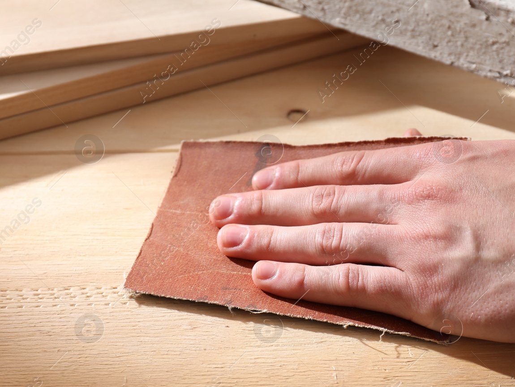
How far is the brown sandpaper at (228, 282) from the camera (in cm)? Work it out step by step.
Endpoints: (124, 286), (437, 139)
Physical span ≈ 15.5 cm
Apparent span = √((437 - 124)² + (286 - 139)²) = 346 px
Focal length ≈ 1310 px
Distance = focal length × physical span / apparent span = 1310 × 15.5 / 346 = 58.7 cm
